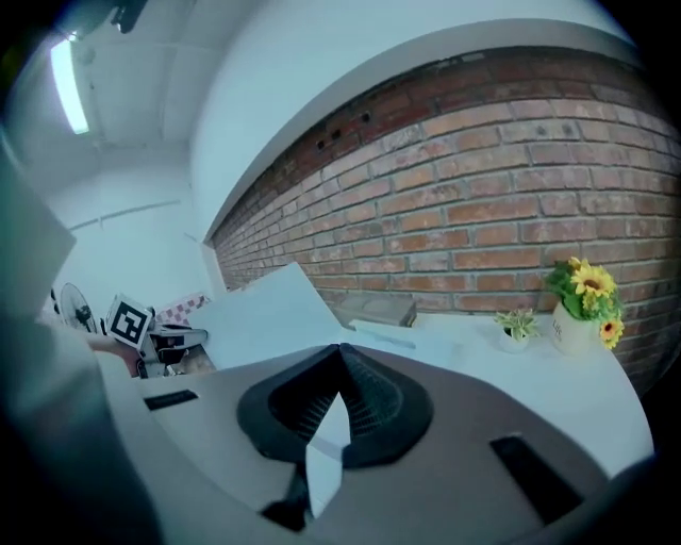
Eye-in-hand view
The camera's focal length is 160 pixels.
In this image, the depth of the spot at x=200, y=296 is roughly 1.58 m.
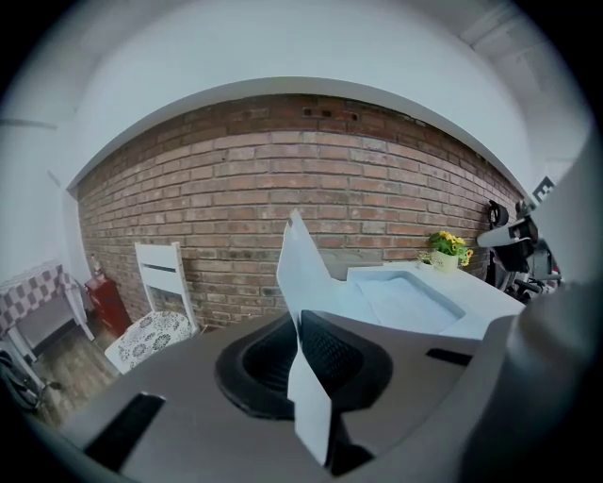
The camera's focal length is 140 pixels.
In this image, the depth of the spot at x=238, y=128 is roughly 0.46 m.
